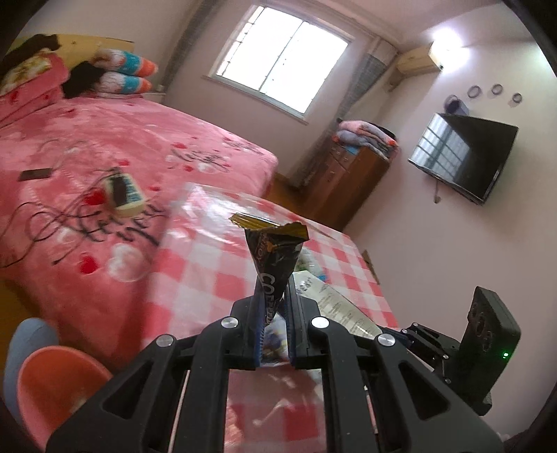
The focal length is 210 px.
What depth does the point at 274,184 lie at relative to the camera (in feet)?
8.483

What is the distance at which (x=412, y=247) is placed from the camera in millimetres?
1003

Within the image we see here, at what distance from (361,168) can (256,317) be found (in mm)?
1721

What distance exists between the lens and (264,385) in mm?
232

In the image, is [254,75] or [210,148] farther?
[254,75]

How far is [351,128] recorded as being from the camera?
1.604 m

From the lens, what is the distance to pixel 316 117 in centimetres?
239.1

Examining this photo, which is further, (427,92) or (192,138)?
(427,92)

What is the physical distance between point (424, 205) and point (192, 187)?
118.9cm

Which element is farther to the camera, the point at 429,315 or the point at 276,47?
the point at 276,47

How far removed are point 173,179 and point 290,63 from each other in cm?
248.3

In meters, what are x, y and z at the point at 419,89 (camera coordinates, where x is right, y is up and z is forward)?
(1.404, 1.357, 1.405)

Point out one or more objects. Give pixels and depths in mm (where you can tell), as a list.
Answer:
- pink cover (122, 146): 695 mm
- wall television (463, 157)
- wooden dresser (345, 174): 1616 mm
- small carton (124, 190): 430 mm
- pink bin (52, 387)
- phone (35, 174)

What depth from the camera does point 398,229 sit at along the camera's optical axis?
3.841 feet

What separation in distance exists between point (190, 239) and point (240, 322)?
1.129 feet

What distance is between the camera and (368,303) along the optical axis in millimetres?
506

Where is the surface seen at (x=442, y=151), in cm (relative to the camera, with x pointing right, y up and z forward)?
(96.2, 44.0, 89.4)

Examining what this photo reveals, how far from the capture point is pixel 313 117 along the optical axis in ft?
7.855
